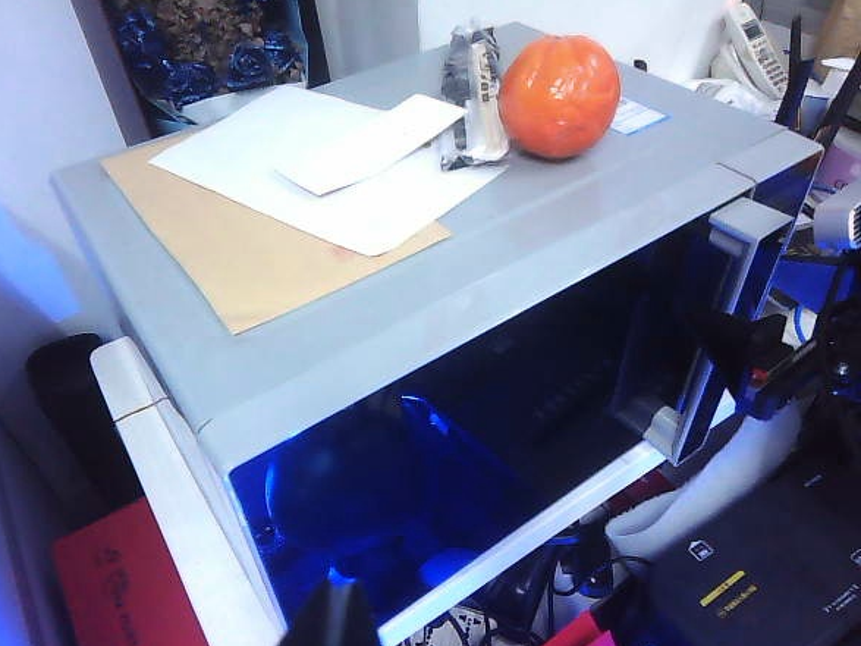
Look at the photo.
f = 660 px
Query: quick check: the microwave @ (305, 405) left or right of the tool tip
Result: left
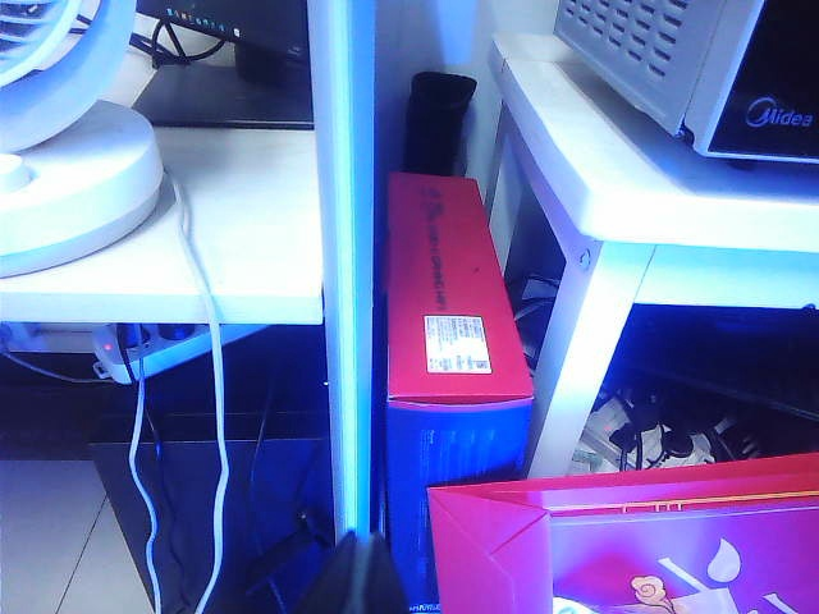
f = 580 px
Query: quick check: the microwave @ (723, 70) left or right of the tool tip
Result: right
